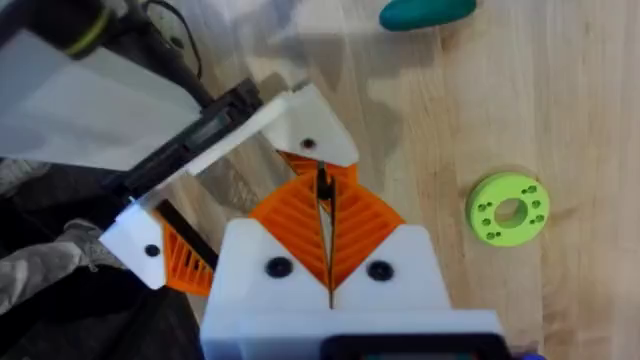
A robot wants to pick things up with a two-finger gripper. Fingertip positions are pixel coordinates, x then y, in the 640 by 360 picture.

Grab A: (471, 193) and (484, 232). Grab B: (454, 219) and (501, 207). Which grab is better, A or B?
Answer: B

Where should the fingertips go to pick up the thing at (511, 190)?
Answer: [[499, 211], [552, 212]]

